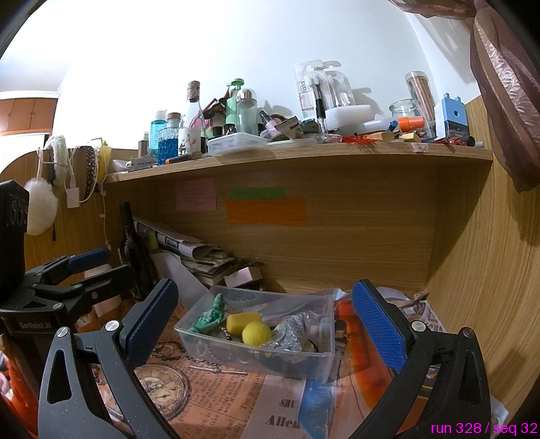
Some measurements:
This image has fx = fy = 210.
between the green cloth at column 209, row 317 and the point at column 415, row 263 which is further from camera the point at column 415, row 263
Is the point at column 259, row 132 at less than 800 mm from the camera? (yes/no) yes
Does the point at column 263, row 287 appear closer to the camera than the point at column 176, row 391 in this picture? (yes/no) no
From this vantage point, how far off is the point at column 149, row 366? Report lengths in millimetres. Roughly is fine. about 265 mm
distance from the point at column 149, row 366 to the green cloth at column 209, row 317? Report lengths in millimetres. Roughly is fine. about 157 mm
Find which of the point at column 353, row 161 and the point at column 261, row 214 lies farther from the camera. the point at column 261, row 214
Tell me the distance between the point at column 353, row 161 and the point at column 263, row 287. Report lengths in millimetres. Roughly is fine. about 357 mm
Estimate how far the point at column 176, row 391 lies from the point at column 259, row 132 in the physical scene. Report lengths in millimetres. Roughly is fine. about 483 mm
